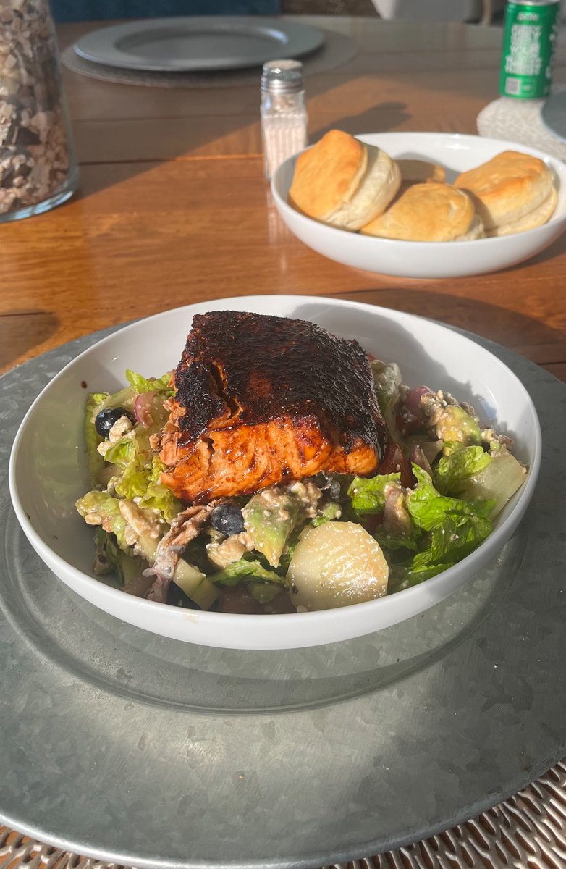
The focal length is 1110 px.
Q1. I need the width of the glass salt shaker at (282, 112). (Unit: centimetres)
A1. About 3.4 centimetres across.

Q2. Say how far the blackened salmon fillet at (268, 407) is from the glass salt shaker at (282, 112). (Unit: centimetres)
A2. Somewhere around 39.9 centimetres.

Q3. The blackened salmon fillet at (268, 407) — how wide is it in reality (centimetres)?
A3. Something like 8.0 centimetres.

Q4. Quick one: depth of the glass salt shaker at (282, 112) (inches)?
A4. The depth is 33.2 inches.

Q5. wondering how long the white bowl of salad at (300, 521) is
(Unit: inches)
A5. Somewhere around 9.7 inches.

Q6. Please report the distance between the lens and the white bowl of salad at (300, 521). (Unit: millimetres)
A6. The depth is 514 millimetres.

